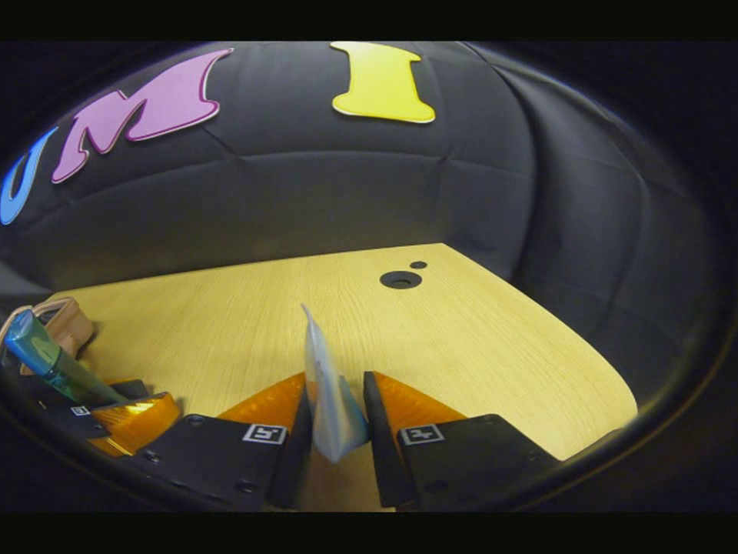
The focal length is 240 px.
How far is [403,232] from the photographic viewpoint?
0.468m

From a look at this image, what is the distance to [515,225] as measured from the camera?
505mm

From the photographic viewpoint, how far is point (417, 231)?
1.553 feet

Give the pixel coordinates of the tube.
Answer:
(326, 396)

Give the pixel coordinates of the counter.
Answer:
(460, 338)

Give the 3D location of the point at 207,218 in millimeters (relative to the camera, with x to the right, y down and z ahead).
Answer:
(-285, -129, 333)

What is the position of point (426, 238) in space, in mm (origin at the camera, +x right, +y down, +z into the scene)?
(126, -96, 488)

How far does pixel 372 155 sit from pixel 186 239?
391mm

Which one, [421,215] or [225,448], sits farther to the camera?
[421,215]

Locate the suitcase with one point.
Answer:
(64,323)

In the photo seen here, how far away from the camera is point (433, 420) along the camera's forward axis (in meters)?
0.079

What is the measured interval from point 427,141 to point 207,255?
19.46 inches

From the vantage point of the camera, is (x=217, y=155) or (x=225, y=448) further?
(x=217, y=155)

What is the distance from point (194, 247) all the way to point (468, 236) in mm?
596

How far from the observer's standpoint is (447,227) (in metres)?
0.480

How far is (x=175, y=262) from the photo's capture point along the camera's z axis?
0.365 metres

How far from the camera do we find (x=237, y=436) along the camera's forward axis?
2.00 inches

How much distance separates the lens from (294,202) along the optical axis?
0.368 m

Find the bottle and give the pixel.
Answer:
[49,362]

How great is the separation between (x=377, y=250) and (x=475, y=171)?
0.305 metres

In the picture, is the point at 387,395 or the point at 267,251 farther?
the point at 267,251
